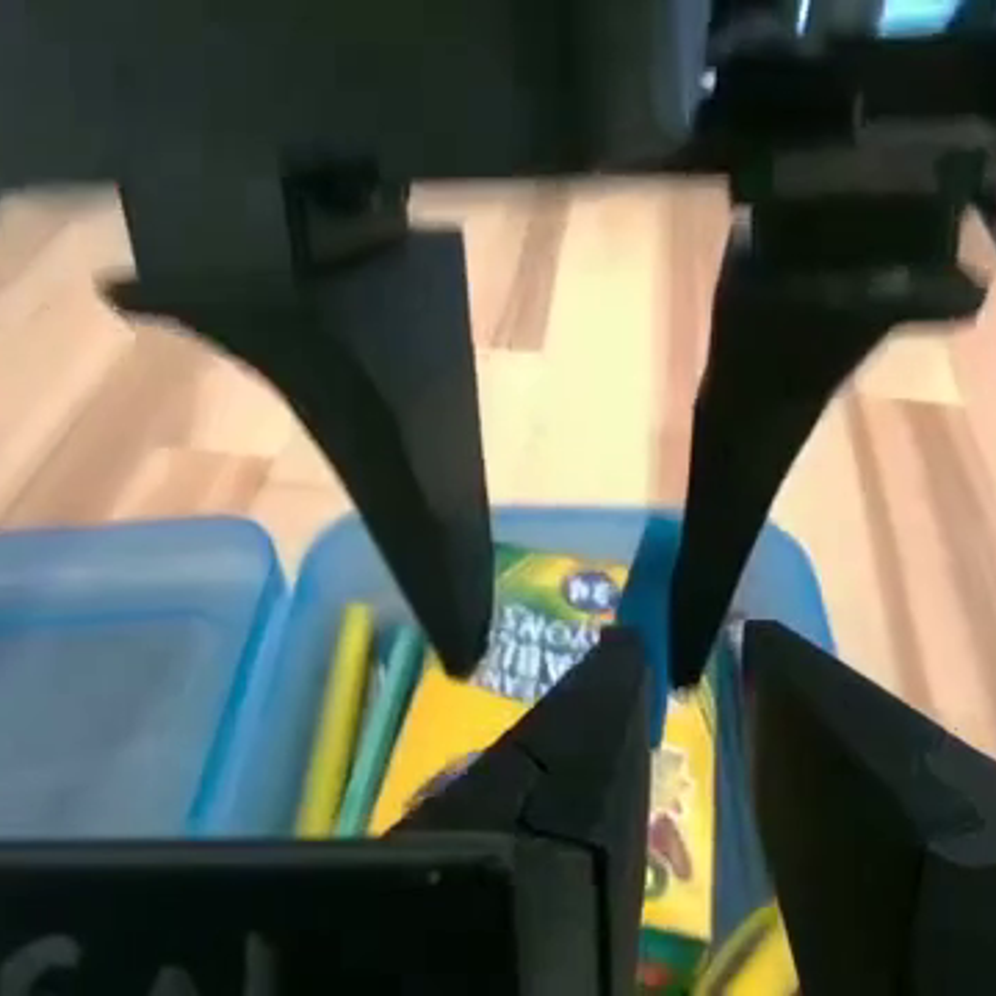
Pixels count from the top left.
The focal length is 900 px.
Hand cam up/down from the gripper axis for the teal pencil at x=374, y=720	down
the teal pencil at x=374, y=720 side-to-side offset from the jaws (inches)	left: 2.8
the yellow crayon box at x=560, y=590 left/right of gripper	left
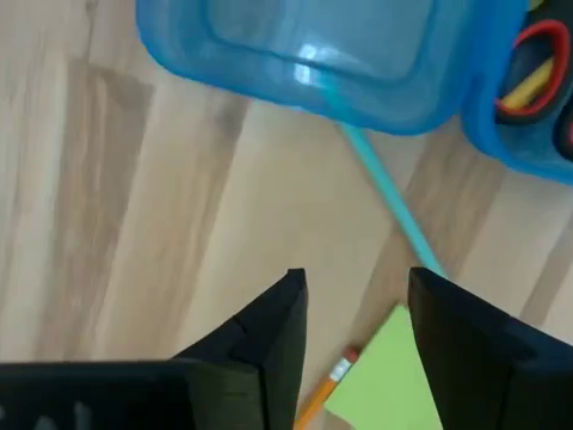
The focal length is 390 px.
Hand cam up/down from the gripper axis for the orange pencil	down
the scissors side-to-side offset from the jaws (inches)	right: 3.6
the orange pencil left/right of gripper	left
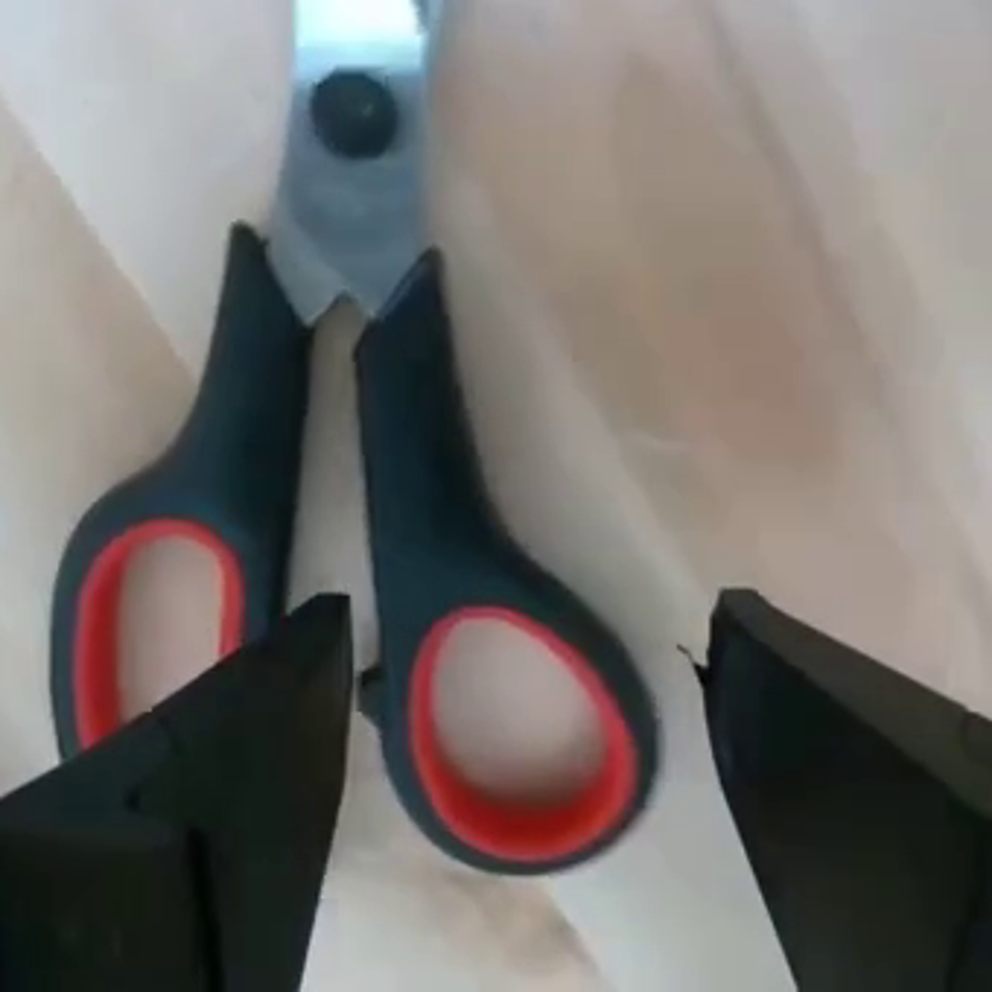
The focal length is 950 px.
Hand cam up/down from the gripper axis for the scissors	up
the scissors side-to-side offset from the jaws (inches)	left: 0.9
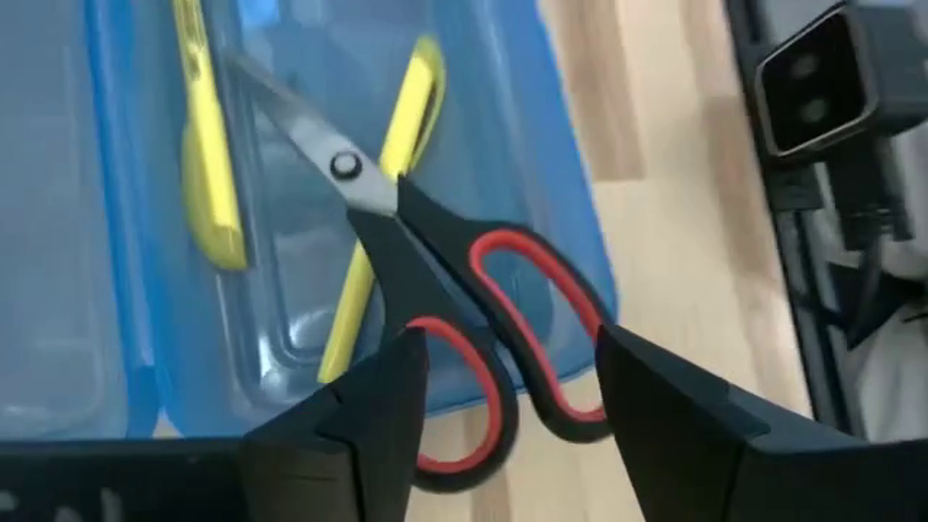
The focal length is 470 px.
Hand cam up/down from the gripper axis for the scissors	up
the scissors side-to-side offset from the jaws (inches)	left: 1.3
